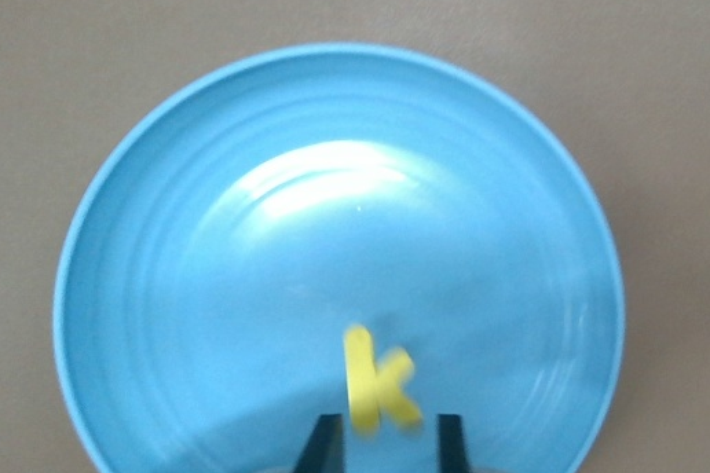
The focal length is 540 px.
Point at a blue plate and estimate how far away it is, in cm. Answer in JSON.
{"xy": [183, 252], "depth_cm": 19.8}
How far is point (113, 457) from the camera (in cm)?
18.7
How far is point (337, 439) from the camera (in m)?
0.152
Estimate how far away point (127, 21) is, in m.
0.196
